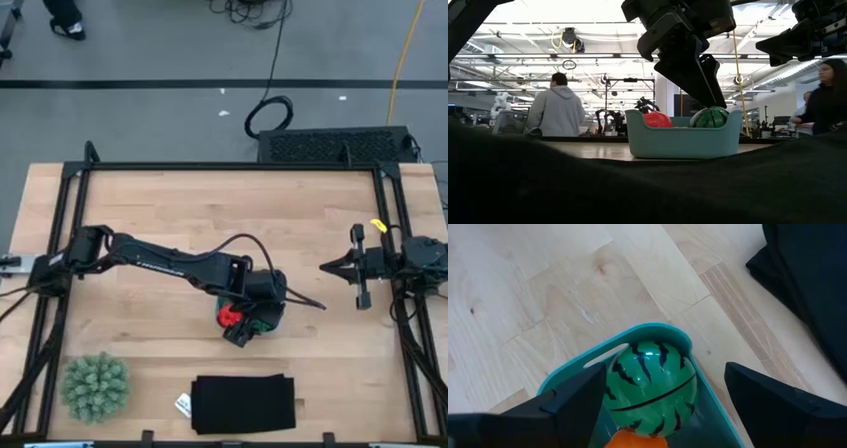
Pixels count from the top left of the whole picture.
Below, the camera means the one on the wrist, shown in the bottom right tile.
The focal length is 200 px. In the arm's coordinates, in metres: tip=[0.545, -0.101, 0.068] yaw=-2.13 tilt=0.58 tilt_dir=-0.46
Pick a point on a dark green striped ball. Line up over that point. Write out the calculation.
Dark green striped ball: pixel (650, 387)
Going straight down, the gripper lands at: (667, 373)
Offset right in the image ≈ -0.009 m
Offset up in the image ≈ -0.008 m
Image right, in the arm's axes = (cos(yaw), sin(yaw)) = (cos(-2.13), sin(-2.13)) = (-0.531, -0.848)
Image up, in the arm's axes = (-sin(yaw), cos(yaw)) = (0.848, -0.531)
Move = offset right · image right + offset up · image up = -0.009 · (-0.531, -0.848) + (-0.008) · (0.848, -0.531) = (-0.002, 0.012) m
Target = tip + move = (0.545, -0.101) + (-0.002, 0.012) = (0.543, -0.089) m
Distance to move = √((-0.002)² + 0.012²) = 0.012 m
Lined up already (within 0.02 m)? 0.012 < 0.02, so yes
